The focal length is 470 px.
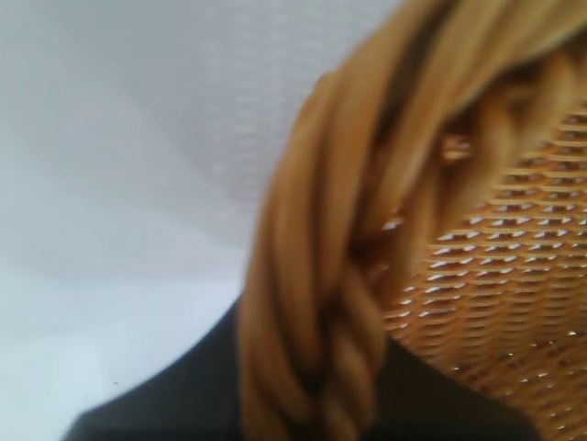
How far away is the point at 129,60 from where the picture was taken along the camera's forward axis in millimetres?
167

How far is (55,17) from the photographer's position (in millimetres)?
155

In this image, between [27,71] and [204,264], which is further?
[204,264]

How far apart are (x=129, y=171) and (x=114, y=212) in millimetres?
18

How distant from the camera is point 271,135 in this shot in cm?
19.7

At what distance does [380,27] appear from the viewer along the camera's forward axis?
0.630ft

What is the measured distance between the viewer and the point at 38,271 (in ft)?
0.62

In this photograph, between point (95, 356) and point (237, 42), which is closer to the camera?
point (237, 42)

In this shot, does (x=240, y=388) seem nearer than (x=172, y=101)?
Yes

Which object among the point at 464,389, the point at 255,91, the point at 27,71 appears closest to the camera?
the point at 464,389

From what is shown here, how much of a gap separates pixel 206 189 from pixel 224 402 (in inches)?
5.61

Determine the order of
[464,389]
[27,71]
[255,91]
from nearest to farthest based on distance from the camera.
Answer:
[464,389], [27,71], [255,91]

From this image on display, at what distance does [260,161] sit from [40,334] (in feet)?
0.39

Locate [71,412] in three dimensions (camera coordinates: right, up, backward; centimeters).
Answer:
(-10.5, -9.5, -22.1)

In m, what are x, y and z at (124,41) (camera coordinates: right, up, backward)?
(-0.060, 0.057, -0.164)

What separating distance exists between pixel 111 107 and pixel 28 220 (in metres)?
0.05

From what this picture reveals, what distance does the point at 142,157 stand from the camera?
0.18 metres

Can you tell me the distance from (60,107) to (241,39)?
68mm

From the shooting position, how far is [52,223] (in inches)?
7.19

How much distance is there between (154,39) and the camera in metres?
0.17

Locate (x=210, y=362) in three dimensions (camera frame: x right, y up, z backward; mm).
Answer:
(-14, -25, -77)

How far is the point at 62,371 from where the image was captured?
0.21 m

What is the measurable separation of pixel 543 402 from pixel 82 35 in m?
0.22
